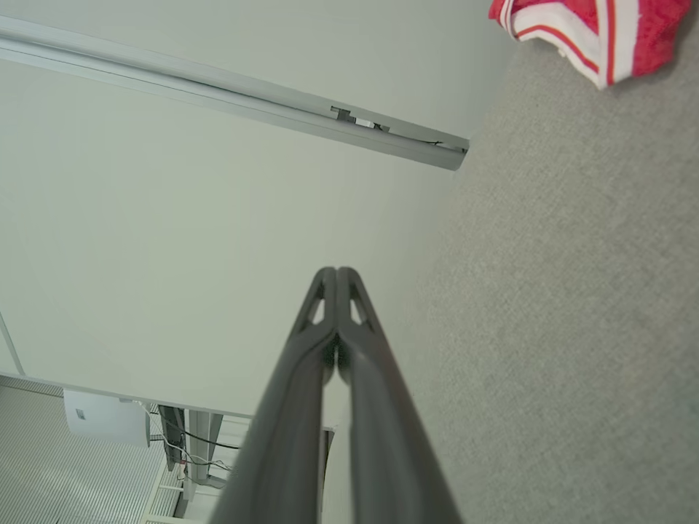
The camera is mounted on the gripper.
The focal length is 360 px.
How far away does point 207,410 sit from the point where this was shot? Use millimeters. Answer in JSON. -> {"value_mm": 1198}
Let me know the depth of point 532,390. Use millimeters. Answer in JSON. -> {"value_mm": 200}
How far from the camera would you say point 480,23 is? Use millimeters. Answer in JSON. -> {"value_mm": 545}
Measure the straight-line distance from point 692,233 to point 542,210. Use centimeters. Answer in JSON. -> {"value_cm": 9.1}
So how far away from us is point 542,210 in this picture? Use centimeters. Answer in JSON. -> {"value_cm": 22.4}
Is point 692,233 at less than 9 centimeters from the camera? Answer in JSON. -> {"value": false}
